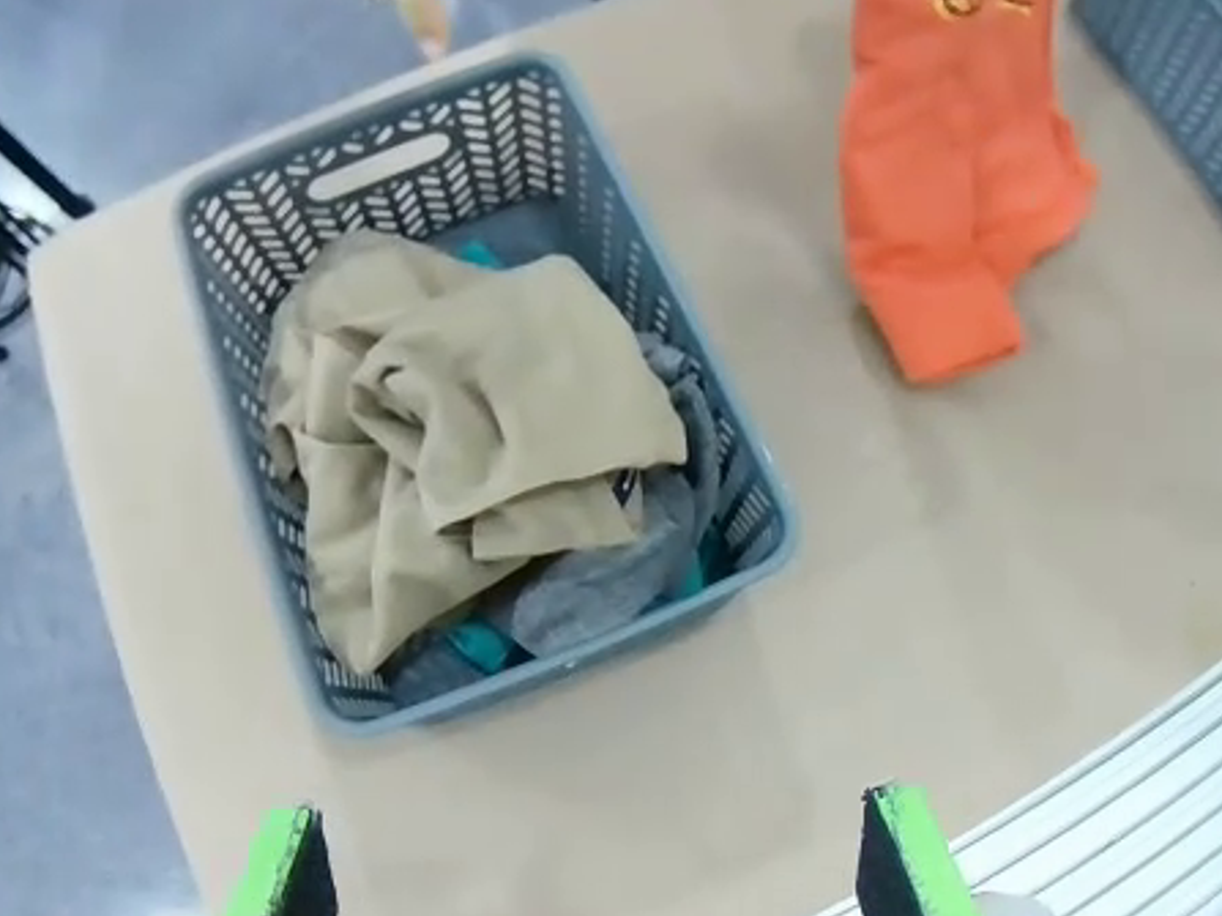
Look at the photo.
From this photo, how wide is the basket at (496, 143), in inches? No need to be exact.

9 in.

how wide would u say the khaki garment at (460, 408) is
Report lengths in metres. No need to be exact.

0.16 m.

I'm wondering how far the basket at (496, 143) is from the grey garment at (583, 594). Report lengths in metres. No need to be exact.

0.27 m.

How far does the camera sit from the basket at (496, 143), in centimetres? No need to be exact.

55 cm.

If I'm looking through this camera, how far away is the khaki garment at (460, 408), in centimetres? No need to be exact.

40 cm.

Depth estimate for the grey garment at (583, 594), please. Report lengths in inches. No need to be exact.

18 in.

